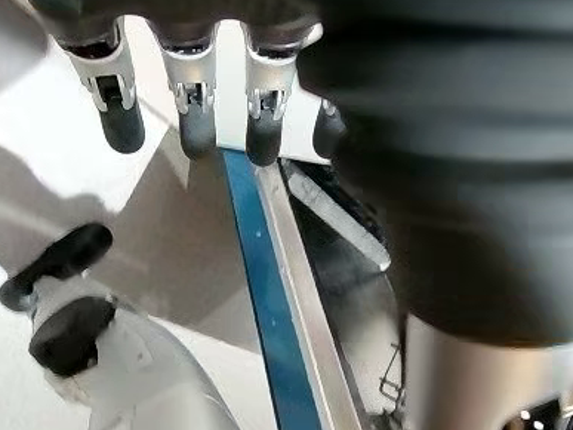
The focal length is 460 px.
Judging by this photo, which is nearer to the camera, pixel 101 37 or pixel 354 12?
pixel 354 12

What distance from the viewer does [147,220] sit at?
760 millimetres

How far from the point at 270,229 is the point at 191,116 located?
0.327 meters

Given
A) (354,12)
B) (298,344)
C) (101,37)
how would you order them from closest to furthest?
(354,12), (101,37), (298,344)

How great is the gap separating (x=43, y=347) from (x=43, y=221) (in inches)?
14.08

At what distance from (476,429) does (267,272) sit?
15.43 inches

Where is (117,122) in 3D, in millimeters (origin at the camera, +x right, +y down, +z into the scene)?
(-59, -32, 159)

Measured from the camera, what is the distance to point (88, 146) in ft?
2.173

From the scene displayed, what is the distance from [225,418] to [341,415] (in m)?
0.127

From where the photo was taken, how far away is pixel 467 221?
64 mm

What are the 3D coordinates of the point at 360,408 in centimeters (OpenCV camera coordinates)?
(5.8, 15.4, 36.7)

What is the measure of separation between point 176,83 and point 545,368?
141mm

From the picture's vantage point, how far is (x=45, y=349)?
35.7 centimetres

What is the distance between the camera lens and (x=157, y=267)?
80.5 cm

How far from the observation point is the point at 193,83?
16.6 centimetres

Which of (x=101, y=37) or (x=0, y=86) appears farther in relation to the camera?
(x=0, y=86)

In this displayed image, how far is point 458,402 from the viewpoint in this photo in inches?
3.08

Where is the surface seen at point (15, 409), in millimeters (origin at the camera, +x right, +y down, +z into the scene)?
(-476, 343, 745)

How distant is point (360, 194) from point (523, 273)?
2.4 centimetres

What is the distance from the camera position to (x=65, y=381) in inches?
13.91

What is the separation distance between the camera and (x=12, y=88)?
0.587 meters

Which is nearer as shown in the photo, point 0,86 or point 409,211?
point 409,211

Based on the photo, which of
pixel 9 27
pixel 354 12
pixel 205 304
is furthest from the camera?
pixel 205 304
